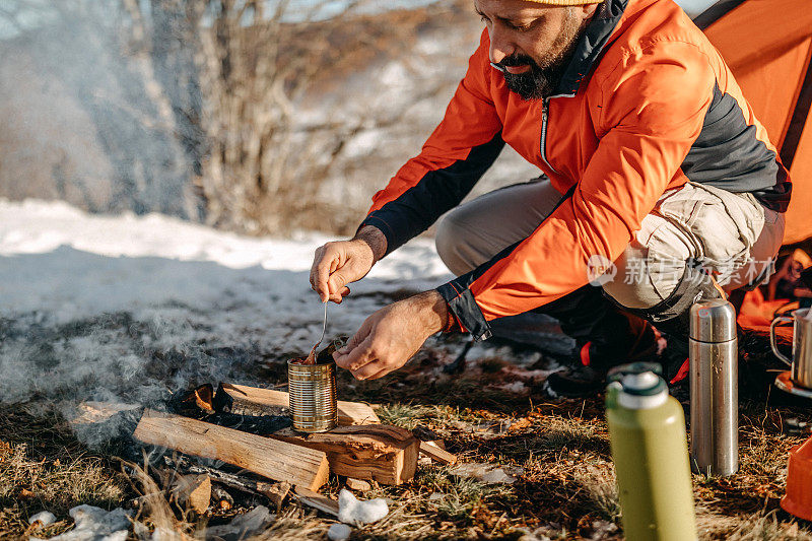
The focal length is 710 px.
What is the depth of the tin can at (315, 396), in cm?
239.8
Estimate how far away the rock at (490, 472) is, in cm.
237.5
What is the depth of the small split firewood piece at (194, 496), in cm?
210.5
